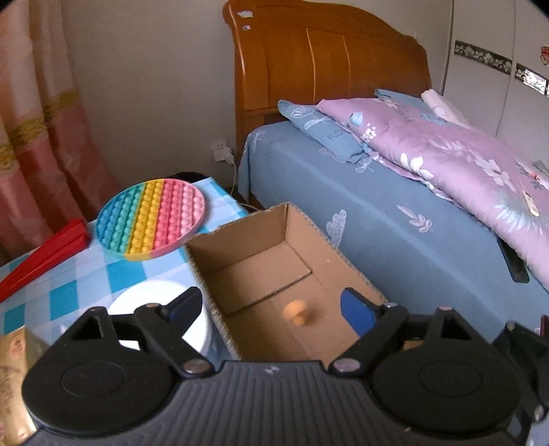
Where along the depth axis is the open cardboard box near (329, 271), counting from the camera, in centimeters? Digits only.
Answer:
28.3
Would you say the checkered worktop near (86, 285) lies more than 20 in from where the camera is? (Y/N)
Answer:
N.
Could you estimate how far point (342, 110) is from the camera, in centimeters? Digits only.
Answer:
85.2
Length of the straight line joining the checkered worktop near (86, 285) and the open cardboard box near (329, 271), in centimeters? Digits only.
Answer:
33.8
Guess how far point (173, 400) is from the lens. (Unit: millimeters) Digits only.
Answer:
46
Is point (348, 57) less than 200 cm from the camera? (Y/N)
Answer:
Y.
